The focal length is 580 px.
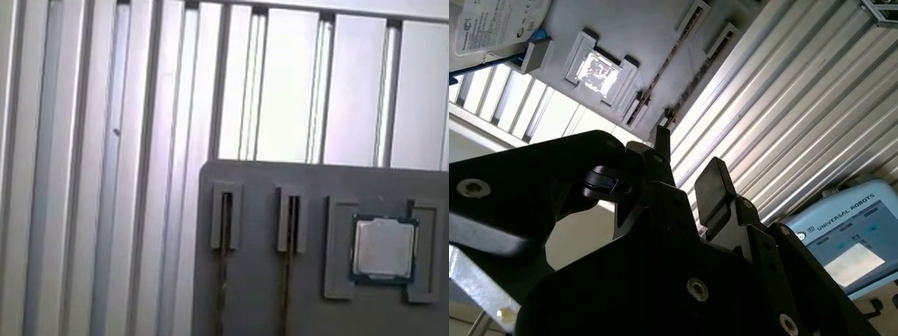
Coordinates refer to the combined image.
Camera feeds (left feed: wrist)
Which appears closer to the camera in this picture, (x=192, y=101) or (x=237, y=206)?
(x=237, y=206)

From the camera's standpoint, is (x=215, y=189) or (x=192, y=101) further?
(x=192, y=101)

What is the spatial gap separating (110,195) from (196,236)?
0.184ft

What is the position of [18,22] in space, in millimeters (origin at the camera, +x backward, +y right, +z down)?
(-345, -120, -84)

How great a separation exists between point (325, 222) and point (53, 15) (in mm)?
199

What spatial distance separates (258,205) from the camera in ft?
1.070

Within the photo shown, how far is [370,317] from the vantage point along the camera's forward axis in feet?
1.060

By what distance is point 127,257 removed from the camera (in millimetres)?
333

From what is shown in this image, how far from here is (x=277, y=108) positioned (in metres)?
0.339

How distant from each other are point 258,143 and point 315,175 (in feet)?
0.124

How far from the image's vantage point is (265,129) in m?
0.338

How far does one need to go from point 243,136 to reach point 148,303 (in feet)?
0.365

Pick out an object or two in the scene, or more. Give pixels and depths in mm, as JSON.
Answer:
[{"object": "square processor chip", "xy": [383, 250], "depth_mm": 315}]

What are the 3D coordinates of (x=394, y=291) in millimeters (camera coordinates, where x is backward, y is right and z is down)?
(-324, 97, 70)

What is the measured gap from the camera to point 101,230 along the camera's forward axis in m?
0.335

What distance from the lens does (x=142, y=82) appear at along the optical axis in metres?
0.341

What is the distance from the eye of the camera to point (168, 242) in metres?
0.334

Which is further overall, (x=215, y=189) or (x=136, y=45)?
(x=136, y=45)
